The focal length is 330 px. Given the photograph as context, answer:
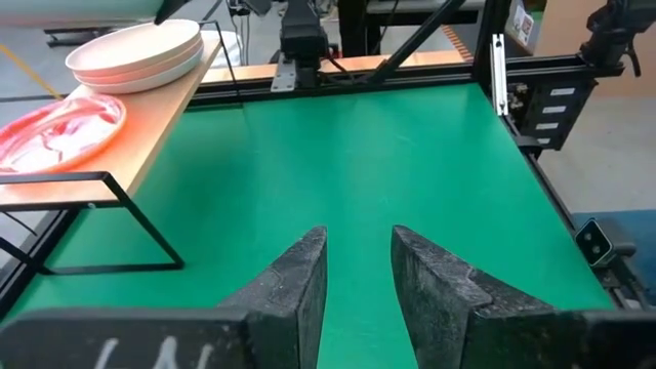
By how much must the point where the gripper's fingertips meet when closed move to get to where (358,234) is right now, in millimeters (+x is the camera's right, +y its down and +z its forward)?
(28, 46, 353)

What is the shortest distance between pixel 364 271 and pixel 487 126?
373 mm

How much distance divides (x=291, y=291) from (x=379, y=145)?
54.6 cm

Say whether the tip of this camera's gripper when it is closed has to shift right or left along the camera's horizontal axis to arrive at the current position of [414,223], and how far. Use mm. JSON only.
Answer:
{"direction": "right", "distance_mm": 107}

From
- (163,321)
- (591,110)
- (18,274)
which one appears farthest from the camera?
(591,110)

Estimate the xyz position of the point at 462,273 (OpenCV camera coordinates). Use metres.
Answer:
(0.028, 0.018, 0.071)

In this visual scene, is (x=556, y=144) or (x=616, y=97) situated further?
(x=616, y=97)

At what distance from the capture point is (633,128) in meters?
1.70

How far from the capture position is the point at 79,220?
0.53 meters

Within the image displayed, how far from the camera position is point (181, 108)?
1.515ft

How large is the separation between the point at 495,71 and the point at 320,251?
0.69 metres

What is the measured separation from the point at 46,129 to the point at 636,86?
2.58 meters

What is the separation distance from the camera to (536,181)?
49.6cm

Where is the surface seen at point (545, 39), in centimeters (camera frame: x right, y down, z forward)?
(132.5, -91.4, 202.4)

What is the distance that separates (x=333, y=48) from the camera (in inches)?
38.69

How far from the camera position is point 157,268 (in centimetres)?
45.1

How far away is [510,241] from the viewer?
429 mm

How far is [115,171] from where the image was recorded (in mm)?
366

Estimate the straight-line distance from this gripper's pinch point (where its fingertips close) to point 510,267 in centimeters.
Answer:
37.0

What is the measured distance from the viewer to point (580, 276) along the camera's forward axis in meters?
0.39

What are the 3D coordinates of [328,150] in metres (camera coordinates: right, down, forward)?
(-0.004, -0.067, 0.598)

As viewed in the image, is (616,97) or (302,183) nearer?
(302,183)

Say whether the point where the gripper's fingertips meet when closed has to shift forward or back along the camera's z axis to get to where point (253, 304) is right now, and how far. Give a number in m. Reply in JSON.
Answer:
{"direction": "back", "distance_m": 0.049}

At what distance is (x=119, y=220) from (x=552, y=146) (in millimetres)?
942

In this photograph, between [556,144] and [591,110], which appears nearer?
[556,144]

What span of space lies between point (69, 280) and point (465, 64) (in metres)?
0.83

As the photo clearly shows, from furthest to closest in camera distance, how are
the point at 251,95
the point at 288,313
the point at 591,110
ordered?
the point at 591,110 > the point at 251,95 > the point at 288,313
